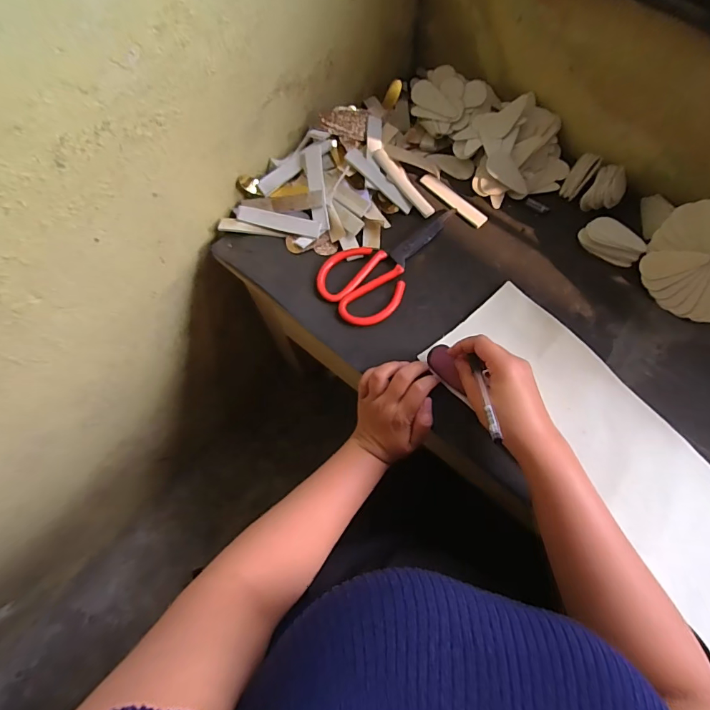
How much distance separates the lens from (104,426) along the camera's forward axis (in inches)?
24.05

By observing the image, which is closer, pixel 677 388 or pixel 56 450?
pixel 677 388

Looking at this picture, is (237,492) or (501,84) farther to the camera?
(237,492)

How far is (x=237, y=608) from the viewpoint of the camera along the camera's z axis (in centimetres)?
31.2

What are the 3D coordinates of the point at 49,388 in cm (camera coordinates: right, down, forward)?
(-34.1, 3.5, 49.5)

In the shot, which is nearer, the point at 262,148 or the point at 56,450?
the point at 262,148

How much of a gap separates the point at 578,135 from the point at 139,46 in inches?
20.83

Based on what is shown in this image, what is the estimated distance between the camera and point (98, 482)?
2.271 ft

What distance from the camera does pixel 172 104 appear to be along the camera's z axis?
38.8 cm

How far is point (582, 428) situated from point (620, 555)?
0.132 metres

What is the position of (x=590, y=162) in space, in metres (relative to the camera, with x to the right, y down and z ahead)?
(0.319, -0.261, 0.515)

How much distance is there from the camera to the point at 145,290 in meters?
0.510

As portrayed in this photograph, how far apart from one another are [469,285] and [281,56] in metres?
0.331

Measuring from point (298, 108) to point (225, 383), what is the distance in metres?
0.554

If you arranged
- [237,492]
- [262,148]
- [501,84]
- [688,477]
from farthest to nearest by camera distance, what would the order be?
[237,492] → [501,84] → [262,148] → [688,477]

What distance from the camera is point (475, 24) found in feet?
1.712

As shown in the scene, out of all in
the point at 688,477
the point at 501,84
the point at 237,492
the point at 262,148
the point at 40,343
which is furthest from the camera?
the point at 237,492

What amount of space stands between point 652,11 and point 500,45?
17.9 centimetres

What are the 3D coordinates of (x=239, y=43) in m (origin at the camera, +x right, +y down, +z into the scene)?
(-0.110, -0.303, 0.393)

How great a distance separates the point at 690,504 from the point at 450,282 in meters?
0.339

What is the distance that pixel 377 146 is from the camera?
530 millimetres

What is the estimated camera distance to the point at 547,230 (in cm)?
51.8

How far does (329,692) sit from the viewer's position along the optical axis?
0.681 feet
